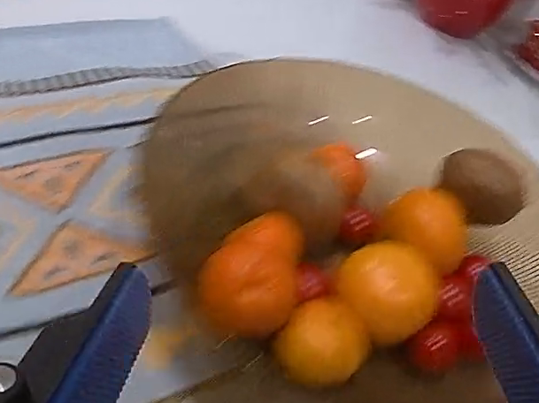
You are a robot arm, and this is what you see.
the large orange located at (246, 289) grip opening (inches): 2
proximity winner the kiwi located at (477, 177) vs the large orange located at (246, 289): large orange
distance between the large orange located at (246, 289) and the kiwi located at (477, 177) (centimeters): 17
